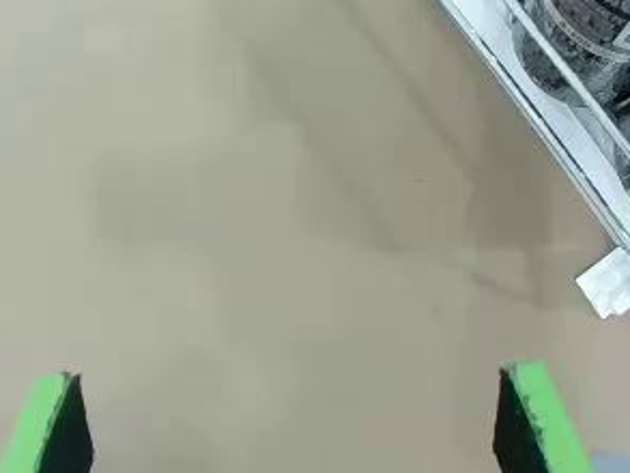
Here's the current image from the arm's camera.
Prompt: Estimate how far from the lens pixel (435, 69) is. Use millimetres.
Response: 265 millimetres from the camera.

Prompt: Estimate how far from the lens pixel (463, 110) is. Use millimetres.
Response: 264 millimetres from the camera.

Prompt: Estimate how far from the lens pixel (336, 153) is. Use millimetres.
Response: 267 millimetres from the camera.

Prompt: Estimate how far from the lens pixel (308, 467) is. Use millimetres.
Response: 262 millimetres from the camera.

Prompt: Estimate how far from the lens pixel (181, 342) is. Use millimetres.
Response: 268 millimetres from the camera.

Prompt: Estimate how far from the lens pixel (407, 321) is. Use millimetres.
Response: 262 millimetres from the camera.

